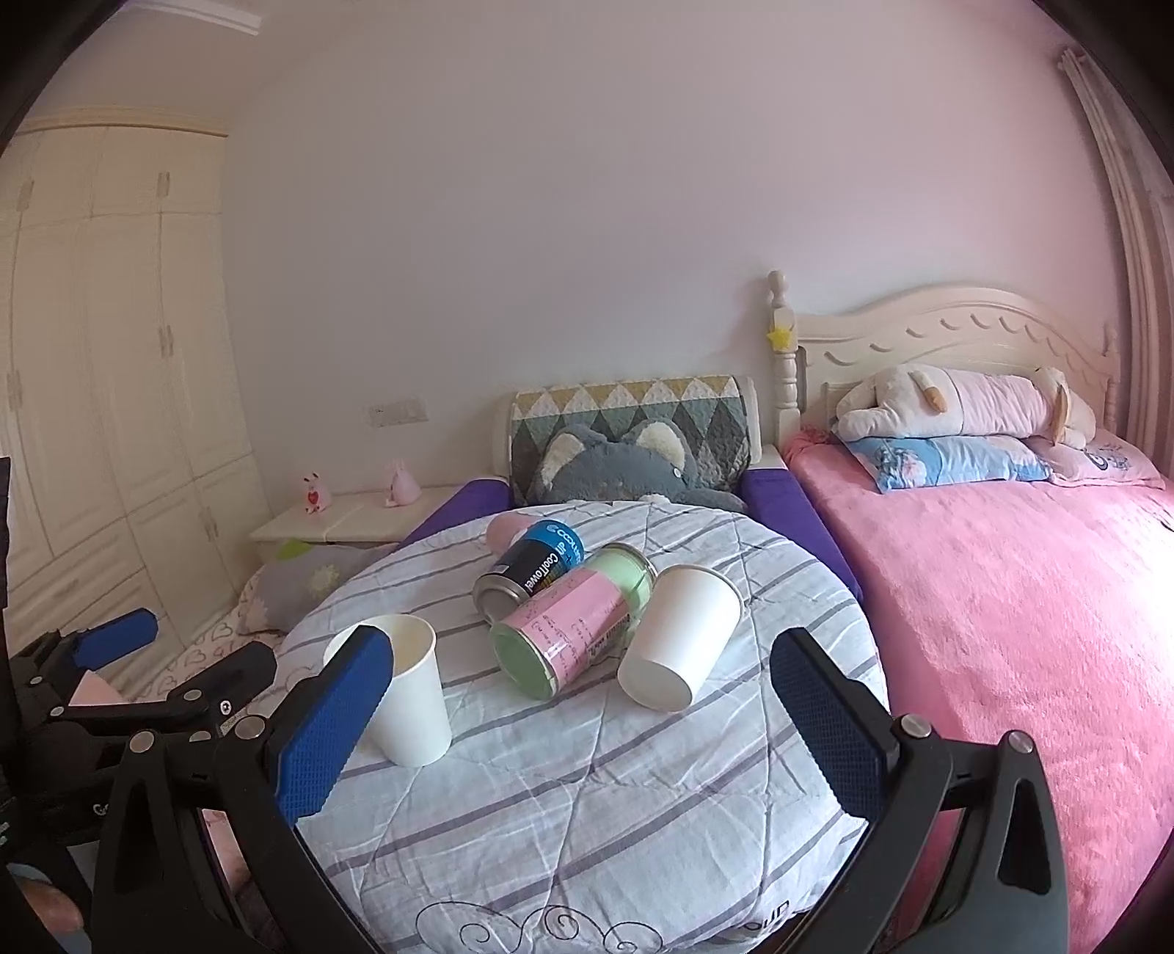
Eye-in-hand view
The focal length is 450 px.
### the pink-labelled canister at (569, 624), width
6.2 cm

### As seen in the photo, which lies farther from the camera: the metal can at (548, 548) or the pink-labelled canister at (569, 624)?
The metal can

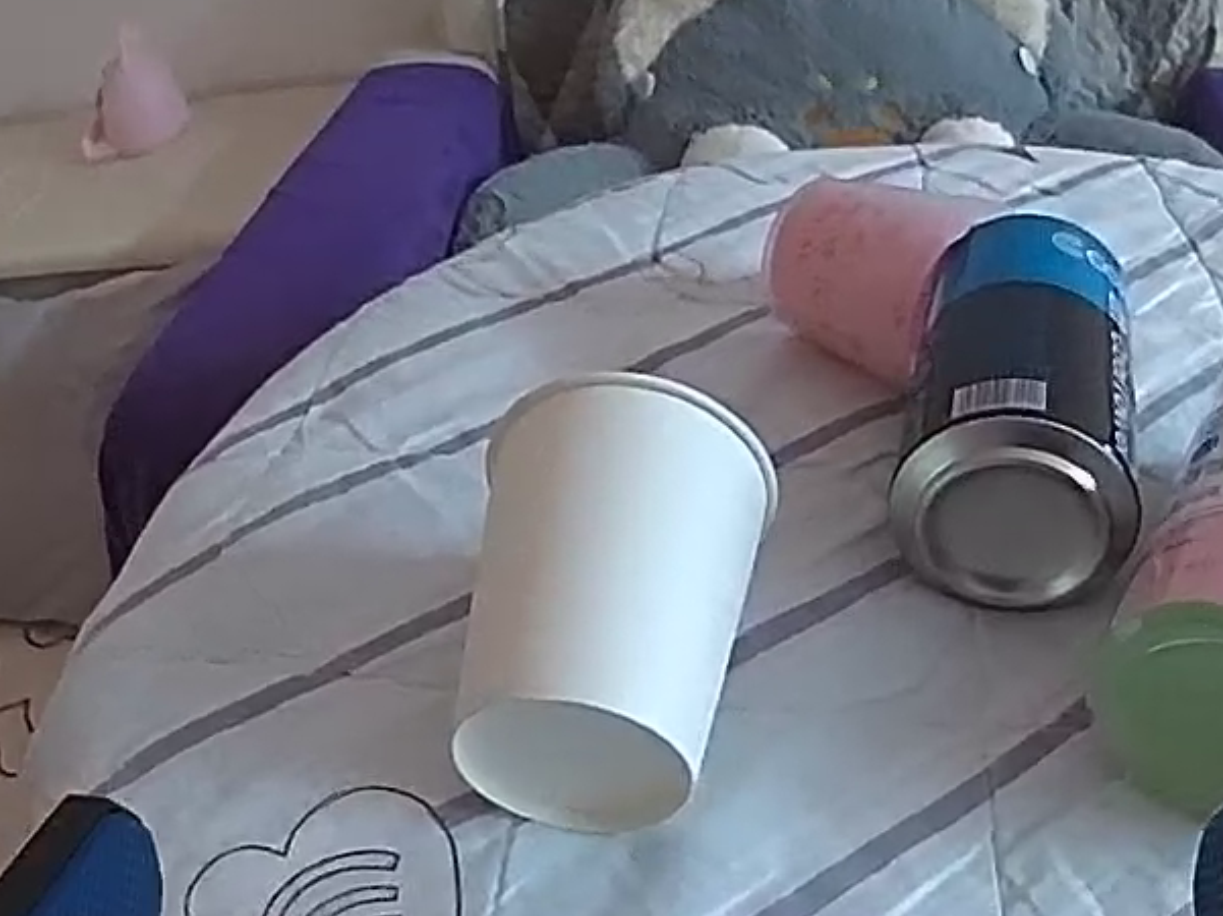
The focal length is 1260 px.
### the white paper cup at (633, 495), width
5.8 cm

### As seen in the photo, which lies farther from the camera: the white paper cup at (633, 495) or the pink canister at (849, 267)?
The pink canister

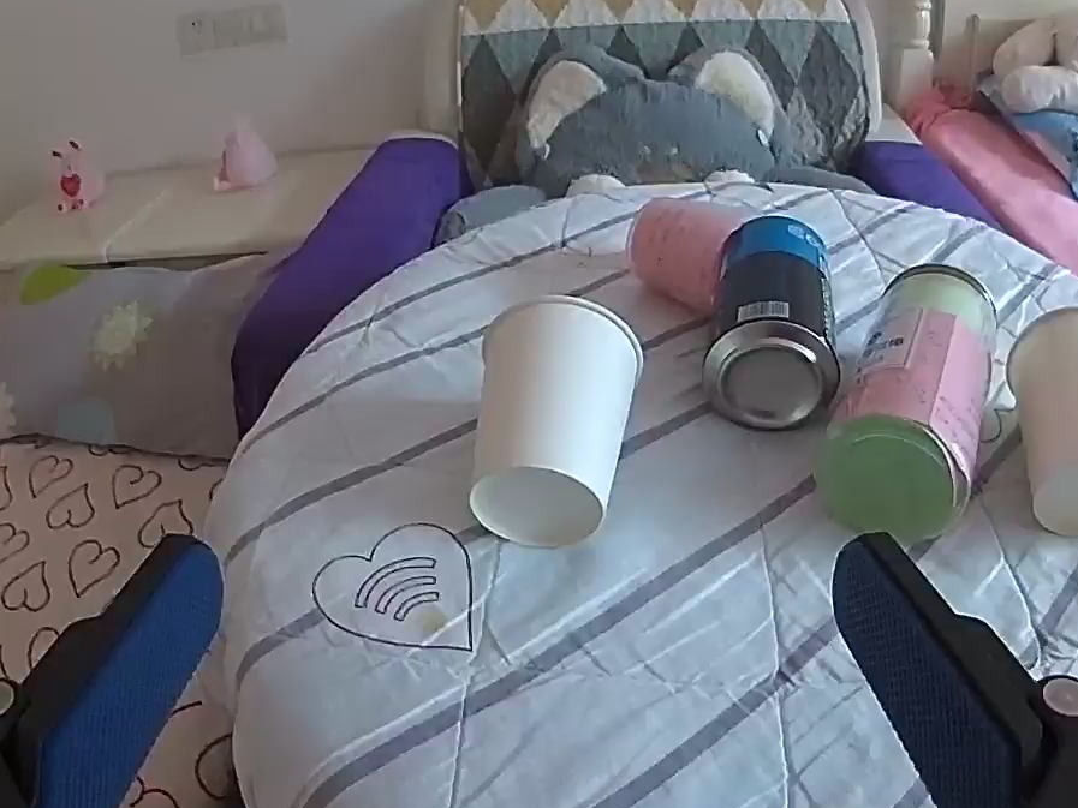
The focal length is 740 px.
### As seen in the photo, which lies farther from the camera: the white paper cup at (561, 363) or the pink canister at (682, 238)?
The pink canister

